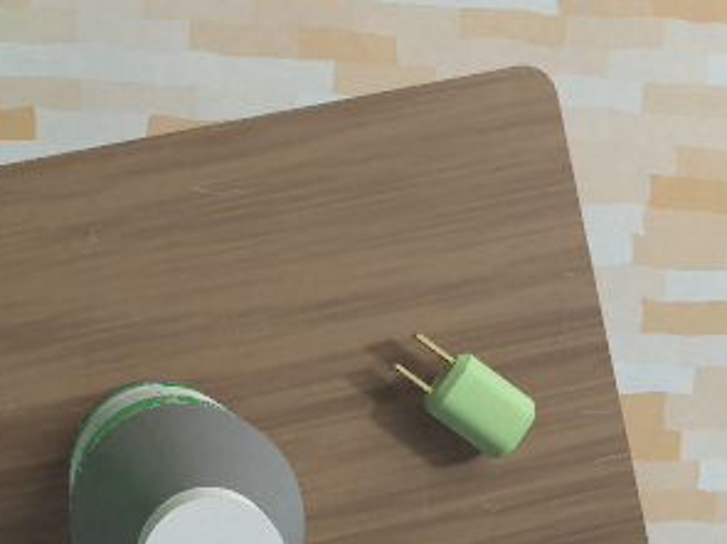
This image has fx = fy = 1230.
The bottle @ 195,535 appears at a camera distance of 24 centimeters.
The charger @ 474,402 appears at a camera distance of 42 centimeters.
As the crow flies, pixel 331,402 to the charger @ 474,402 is 5 centimeters.
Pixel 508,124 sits 44 centimeters from the camera.
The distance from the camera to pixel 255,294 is 42 centimeters.
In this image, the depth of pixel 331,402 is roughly 43 centimeters.
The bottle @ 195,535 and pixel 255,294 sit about 19 centimeters from each other.
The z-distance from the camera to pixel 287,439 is 42 centimeters.
